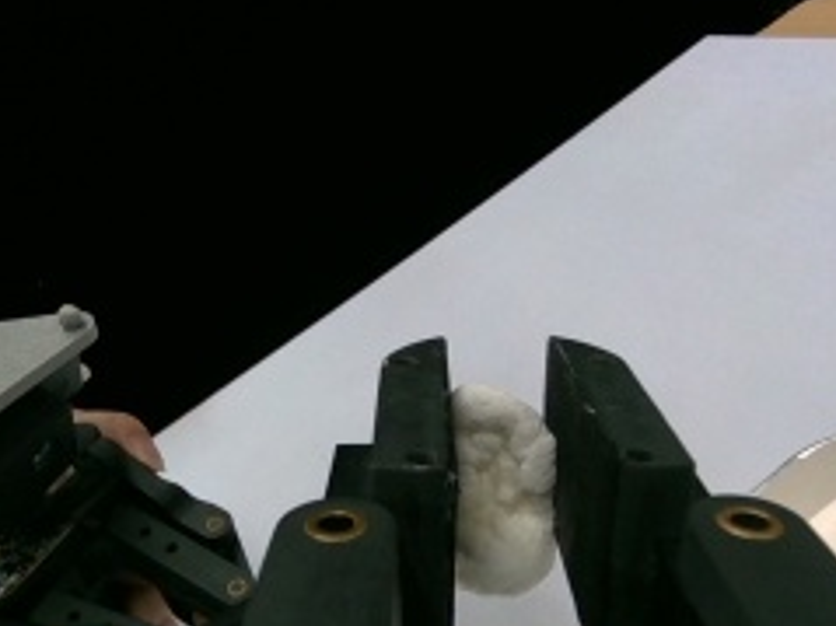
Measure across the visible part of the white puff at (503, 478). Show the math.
True size ≈ 2.5 cm
Endpoints: (503, 393), (503, 592)
Size in the image = 592 − 393 = 199 px
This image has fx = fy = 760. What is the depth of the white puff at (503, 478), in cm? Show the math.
Distance from the camera = focal length × true size / size in the image = 760 × 2.5 / 199 = 9.5 cm
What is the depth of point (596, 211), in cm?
44.4
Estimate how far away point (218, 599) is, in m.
0.198
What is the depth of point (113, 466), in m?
0.213
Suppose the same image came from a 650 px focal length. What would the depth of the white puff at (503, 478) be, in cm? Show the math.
Distance from the camera = focal length × true size / size in the image = 650 × 2.5 / 199 = 8.2 cm
